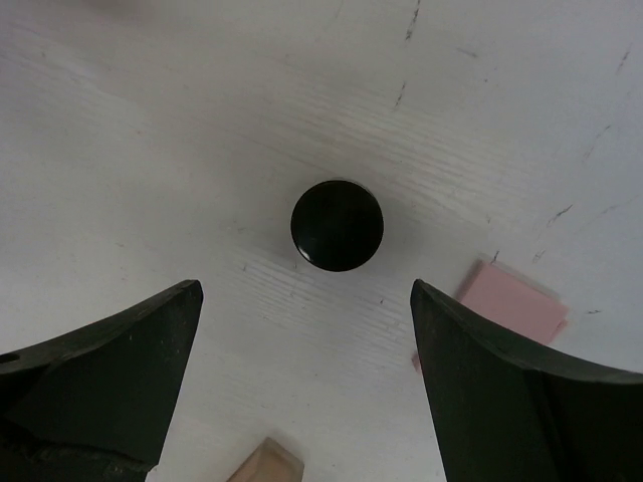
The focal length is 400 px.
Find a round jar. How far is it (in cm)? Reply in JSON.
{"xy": [336, 226], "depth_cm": 18.9}
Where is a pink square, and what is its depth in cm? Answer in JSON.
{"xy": [513, 302], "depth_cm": 21.5}
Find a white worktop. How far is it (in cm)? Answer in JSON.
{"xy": [152, 122], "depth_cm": 21.9}
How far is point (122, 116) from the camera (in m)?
0.220
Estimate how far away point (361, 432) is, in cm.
24.7
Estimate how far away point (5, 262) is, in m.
0.245
